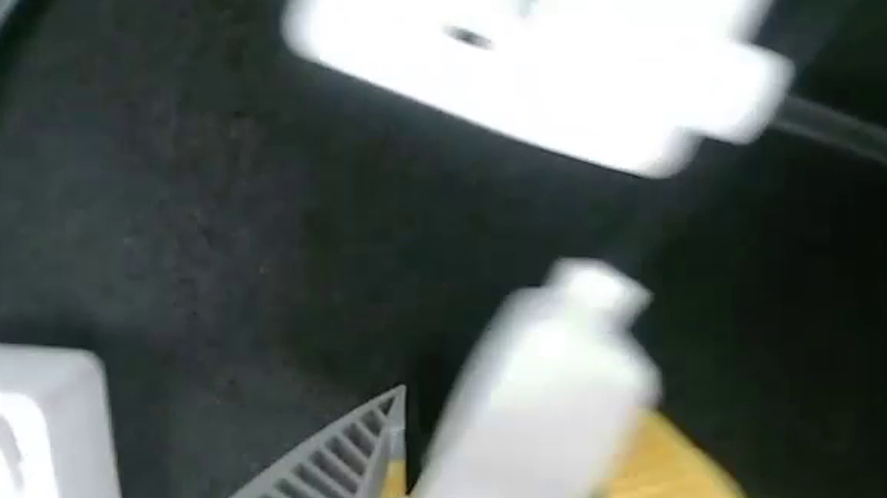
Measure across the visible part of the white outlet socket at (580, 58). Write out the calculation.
True size: about 7.0 cm
Edges: (306, 58), (785, 58)
Apparent size = 785 - 306 = 479 px
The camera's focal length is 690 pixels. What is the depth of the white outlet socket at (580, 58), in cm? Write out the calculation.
Distance = focal length * true size / apparent size = 690 * 7.0 / 479 = 10.1 cm
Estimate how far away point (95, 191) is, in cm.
11.5
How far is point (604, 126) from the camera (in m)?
0.102
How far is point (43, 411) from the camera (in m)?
0.111
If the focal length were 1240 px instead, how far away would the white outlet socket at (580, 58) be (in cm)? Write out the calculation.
Distance = focal length * true size / apparent size = 1240 * 7.0 / 479 = 18.1 cm
